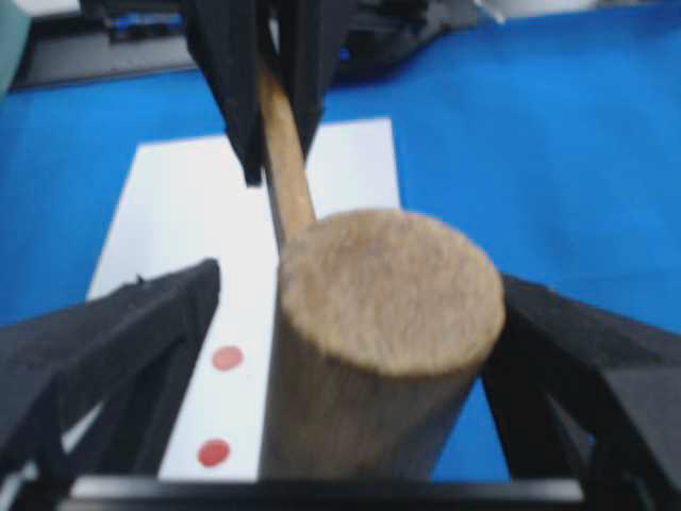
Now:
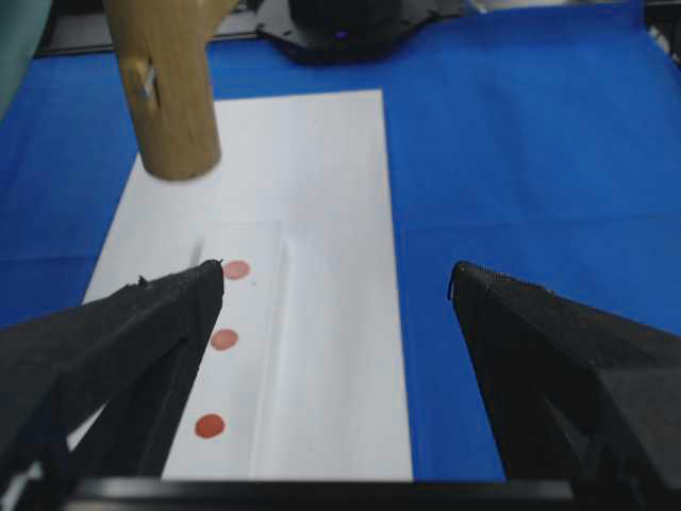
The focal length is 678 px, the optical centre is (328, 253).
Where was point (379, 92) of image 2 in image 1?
[388, 121]
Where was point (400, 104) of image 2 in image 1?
[411, 133]
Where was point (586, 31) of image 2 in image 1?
[614, 36]
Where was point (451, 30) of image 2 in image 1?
[463, 42]
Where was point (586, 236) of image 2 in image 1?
[637, 290]
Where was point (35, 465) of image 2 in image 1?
on the gripper
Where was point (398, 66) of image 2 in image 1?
[406, 87]
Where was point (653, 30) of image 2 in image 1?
out of view
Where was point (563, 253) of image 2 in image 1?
hidden
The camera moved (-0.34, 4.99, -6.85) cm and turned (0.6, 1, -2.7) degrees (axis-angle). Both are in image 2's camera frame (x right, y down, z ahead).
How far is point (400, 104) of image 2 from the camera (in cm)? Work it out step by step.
In image 1: (411, 133)
Lens distortion: small
Corrected for the turn = (411, 133) rotated by (-0.6, -1, 2.7) degrees = (404, 144)
Parallax in y = 144 − 104 = 40 px
Pixels from centre = 144 − 253 = -109 px
Depth = (focal length × move down − pixels from centre × move ahead) ÷ parallax = (678 × 4.99 − (-109) × (-6.85)) ÷ 40 = (3383.22 − 746.65) ÷ 40 = 2636.57 ÷ 40 = 65.9 cm
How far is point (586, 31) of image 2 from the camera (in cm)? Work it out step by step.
In image 1: (614, 36)
Lens distortion: small
Corrected for the turn = (614, 36) rotated by (-0.6, -1, 2.7) degrees = (609, 59)
Parallax in y = 59 − 31 = 28 px
Pixels from centre = 59 − 253 = -194 px
Depth = (focal length × move down − pixels from centre × move ahead) ÷ parallax = (678 × 4.99 − (-194) × (-6.85)) ÷ 28 = (3383.22 − 1328.9) ÷ 28 = 2054.32 ÷ 28 = 73.4 cm
